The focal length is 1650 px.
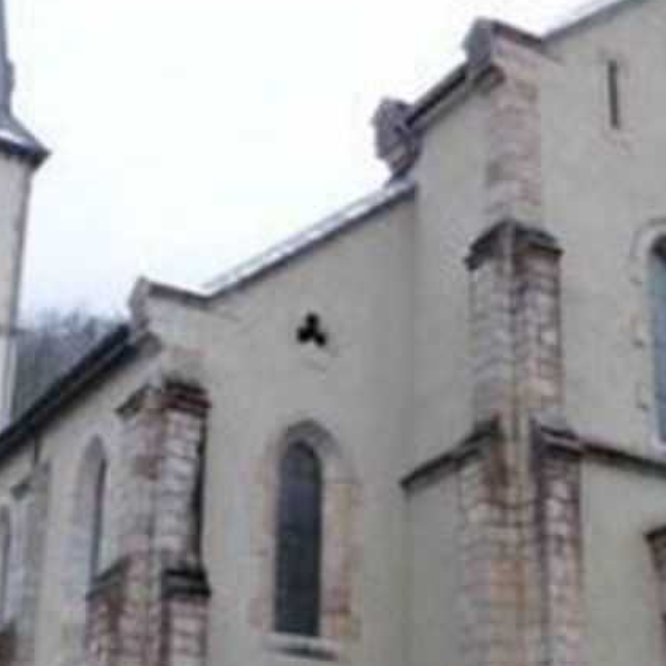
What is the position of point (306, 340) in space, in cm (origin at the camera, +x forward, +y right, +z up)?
(2187, -36, -10)

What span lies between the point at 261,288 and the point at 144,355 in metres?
1.81

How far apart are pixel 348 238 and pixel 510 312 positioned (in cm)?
325

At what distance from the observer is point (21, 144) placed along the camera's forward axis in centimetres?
4731

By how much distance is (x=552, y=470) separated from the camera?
19.5 metres

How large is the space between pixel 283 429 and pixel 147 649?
3623 millimetres

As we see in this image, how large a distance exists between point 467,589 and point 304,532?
258 centimetres

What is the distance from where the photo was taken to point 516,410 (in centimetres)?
1997

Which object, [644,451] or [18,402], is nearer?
[644,451]

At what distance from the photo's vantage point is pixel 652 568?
67.6ft

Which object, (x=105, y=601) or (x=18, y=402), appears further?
(x=18, y=402)

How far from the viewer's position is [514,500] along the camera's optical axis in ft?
64.4

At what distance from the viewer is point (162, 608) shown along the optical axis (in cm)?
1909

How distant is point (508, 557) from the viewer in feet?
63.7

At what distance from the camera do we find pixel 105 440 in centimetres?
2293

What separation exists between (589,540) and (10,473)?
11011 mm

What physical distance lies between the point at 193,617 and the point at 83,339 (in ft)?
177

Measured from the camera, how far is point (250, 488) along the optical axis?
20.7m

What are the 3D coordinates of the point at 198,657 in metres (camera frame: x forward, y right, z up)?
(19.14, -1.56, -3.75)

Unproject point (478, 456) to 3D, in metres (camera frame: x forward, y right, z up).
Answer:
(19.81, 1.74, -1.47)
